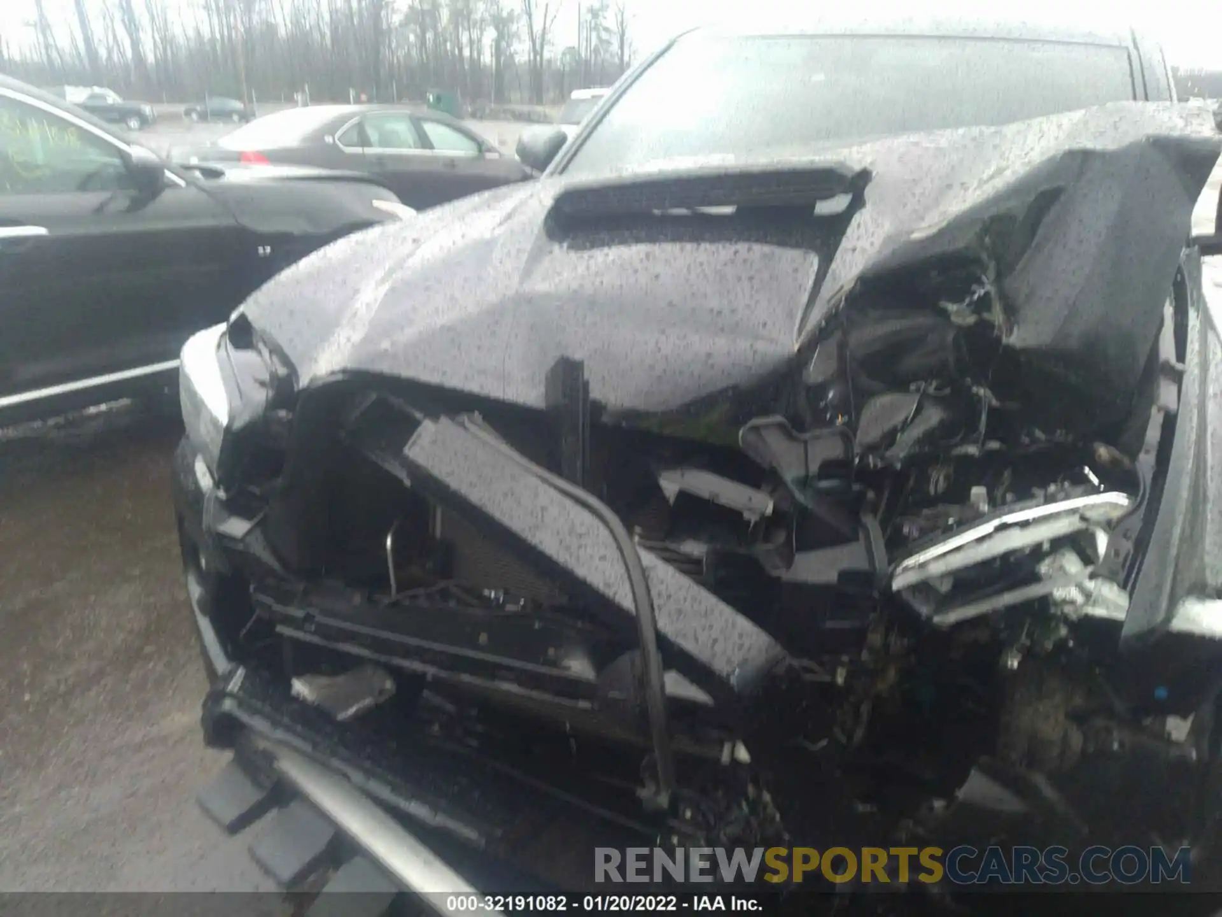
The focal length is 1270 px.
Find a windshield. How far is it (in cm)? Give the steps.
Location: (839, 93)
Opposite edges: (599, 122), (1127, 63)
Apparent size = √((1127 - 599)² + (122 - 63)²) = 531 px
Real size ≈ 116.7 cm
Depth = focal length · real size / apparent size = 1270 · 116.7 / 531 = 279.1 cm
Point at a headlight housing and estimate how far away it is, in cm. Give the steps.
Location: (204, 394)
Opposite edges: (200, 332), (214, 477)
Apparent size = √((214 - 200)² + (477 - 332)²) = 146 px
Real size ≈ 25.6 cm
Depth = focal length · real size / apparent size = 1270 · 25.6 / 146 = 222.7 cm
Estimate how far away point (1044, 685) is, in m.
1.615
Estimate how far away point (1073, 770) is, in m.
1.583
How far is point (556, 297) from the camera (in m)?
1.894
